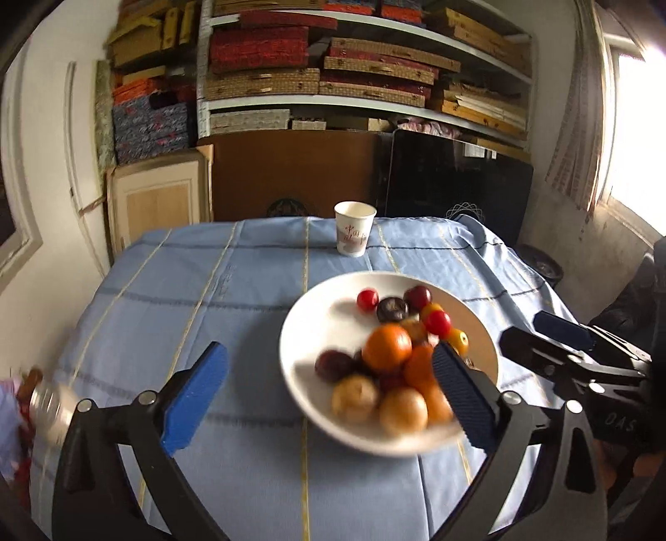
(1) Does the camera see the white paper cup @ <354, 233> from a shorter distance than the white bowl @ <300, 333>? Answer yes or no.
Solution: no
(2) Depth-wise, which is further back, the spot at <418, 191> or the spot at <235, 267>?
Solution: spot at <418, 191>
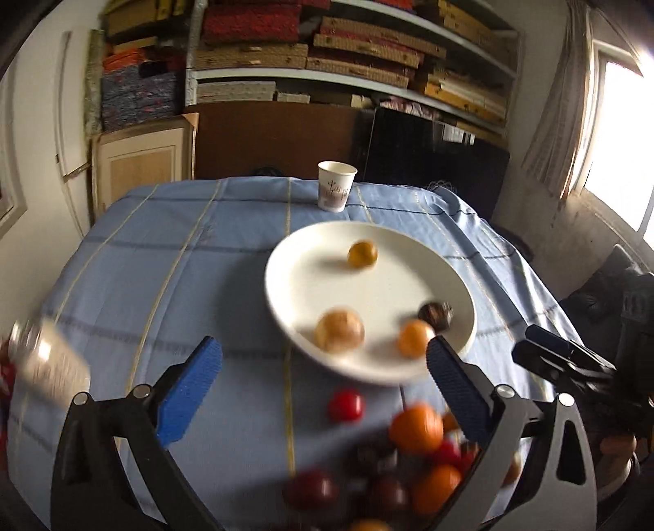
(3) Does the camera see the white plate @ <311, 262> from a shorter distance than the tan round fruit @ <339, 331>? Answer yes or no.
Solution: no
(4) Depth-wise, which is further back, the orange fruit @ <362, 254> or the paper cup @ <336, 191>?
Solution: paper cup
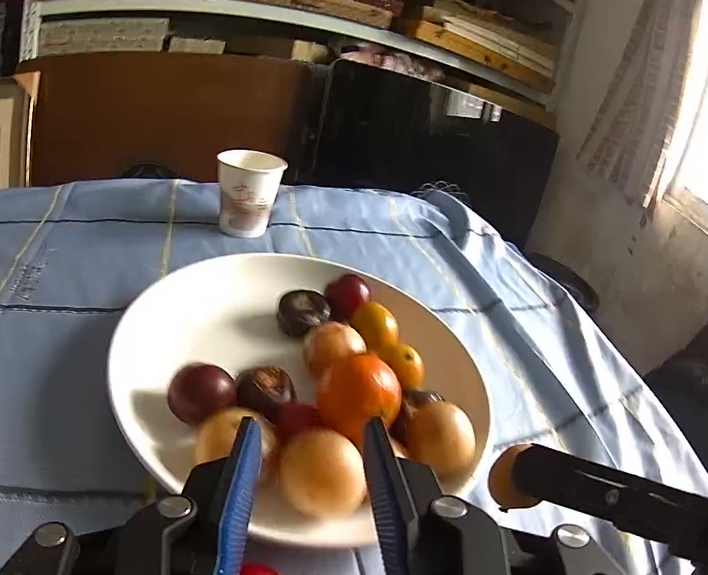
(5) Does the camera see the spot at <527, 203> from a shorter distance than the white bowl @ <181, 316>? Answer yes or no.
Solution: no
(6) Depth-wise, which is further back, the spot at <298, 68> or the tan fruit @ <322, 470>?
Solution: spot at <298, 68>
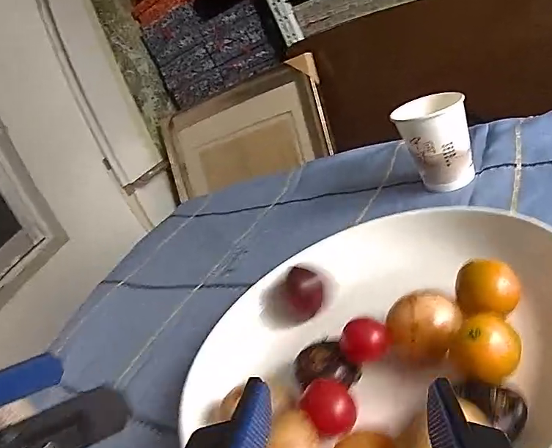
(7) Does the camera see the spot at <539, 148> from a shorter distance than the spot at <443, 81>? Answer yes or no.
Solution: yes
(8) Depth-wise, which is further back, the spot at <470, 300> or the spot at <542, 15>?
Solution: spot at <542, 15>
